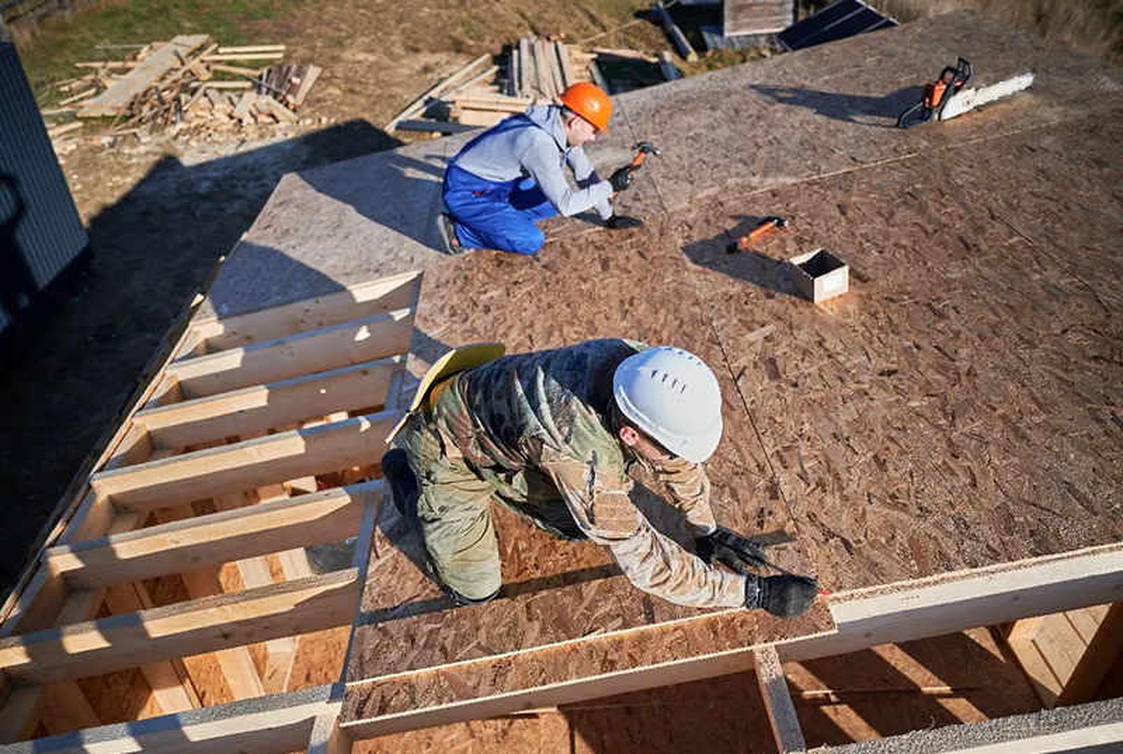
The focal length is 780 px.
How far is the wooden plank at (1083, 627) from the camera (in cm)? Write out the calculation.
Edges: (1065, 614), (1105, 614)
Real size ≈ 31.4 cm
Size in pixels = 1105 − 1065 = 40 px
Distance from the camera = focal length × real size ÷ size in pixels = 780 × 31.4 ÷ 40 = 612.3 cm
